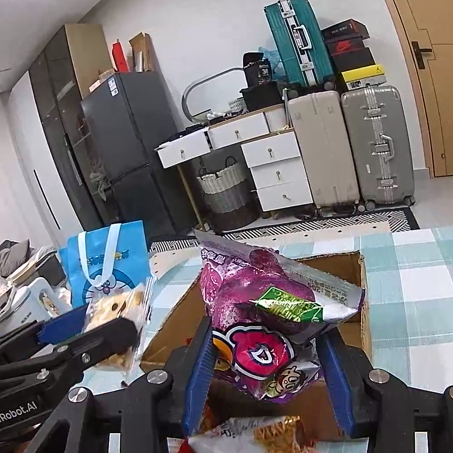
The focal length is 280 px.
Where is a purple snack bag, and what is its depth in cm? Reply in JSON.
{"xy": [267, 303], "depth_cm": 10.4}
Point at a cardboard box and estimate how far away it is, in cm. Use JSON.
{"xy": [312, 405], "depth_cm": 15.9}
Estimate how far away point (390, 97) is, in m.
1.416
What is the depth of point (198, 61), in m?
2.023
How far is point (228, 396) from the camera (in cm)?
17.8
